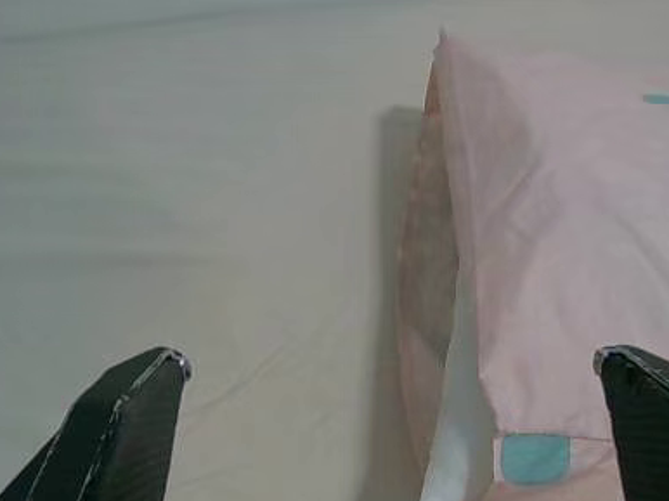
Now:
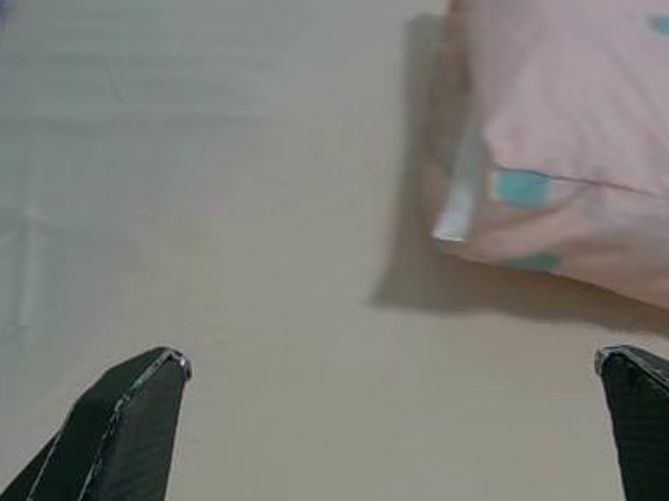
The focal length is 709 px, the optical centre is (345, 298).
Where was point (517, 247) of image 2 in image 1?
out of view
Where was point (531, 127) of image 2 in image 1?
[543, 364]
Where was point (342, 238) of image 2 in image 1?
[304, 427]
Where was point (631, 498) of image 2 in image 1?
on the gripper
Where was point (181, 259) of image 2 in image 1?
hidden
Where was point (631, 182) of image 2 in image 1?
out of view
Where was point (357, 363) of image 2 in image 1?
out of view
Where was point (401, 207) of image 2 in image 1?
[375, 379]
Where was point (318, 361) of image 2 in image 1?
out of view
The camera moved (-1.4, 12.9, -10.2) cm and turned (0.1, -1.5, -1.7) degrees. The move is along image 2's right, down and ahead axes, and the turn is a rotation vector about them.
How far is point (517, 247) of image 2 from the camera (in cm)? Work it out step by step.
Same point in image 1: out of view, so can't triangulate
Depth by eye ≈ 40.4 cm
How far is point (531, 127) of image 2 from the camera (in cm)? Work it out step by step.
Same point in image 1: (543, 364)
Lens distortion: small
Corrected for the turn = (543, 364) rotated by (-0.1, 1.5, 1.7) degrees = (561, 372)
Shift in y = 372 - 127 = 245 px
Pixels from centre = 372 - 298 = 74 px
Depth = (focal length × move down - pixels from centre × move ahead) / shift = (709 × 12.9 - 74 × (-10.2)) / 245 = (9146.1 - (-754.8)) / 245 = 9900.9 / 245 = 40.4 cm
